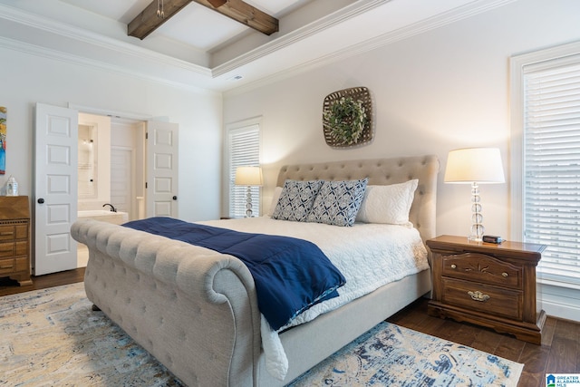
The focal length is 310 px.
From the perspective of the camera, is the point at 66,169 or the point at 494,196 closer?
the point at 494,196

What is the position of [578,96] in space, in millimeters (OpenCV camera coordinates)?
(2187, -735, 2369)

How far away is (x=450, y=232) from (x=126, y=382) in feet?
9.34

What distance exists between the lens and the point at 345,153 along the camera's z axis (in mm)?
3834

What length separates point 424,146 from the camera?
10.5ft

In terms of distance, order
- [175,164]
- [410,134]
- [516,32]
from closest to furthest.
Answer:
[516,32]
[410,134]
[175,164]

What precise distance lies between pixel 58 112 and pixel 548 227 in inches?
209

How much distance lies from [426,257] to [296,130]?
7.98ft

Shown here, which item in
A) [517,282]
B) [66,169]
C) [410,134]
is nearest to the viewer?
[517,282]

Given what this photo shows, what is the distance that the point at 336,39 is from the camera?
353cm

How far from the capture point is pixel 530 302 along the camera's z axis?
2121 mm

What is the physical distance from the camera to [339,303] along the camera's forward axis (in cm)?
181

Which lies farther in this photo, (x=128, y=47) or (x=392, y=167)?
(x=128, y=47)

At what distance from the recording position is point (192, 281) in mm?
1186

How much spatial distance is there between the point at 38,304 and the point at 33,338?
819 millimetres

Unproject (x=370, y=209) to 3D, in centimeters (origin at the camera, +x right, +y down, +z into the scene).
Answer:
(77, 16, 300)

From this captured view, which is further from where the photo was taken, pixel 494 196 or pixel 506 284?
pixel 494 196

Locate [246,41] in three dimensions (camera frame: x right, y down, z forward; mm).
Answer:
(-597, -2069, 4250)

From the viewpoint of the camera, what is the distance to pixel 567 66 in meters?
2.40

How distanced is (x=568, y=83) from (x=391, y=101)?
1.47 metres

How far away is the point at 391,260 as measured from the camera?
7.80 feet

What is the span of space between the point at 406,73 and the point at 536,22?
1097mm

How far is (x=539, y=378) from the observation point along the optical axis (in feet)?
5.63
